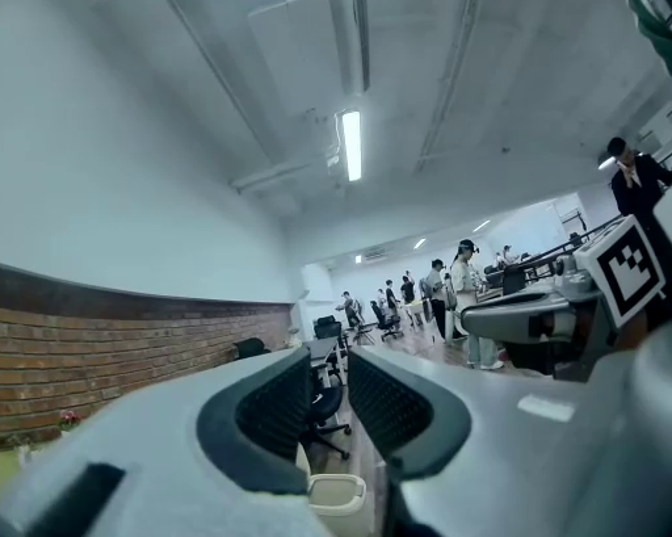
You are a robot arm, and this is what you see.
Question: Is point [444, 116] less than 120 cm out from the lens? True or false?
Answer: false

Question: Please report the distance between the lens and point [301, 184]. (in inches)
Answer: Looks like 116.4 in.

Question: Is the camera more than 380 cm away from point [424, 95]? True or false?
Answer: false

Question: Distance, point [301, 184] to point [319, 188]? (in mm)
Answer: Approximately 460 mm.

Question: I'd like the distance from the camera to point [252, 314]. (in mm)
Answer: Estimated at 2217 mm.

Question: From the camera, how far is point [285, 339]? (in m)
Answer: Around 2.988 m.

